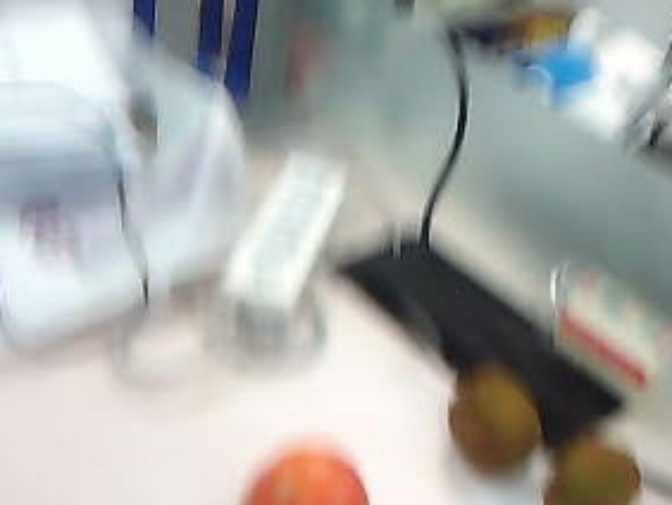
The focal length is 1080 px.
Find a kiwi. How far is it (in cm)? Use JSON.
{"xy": [494, 420], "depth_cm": 72.9}
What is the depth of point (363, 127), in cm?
106.5
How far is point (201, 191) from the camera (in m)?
0.86
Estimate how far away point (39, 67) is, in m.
0.94
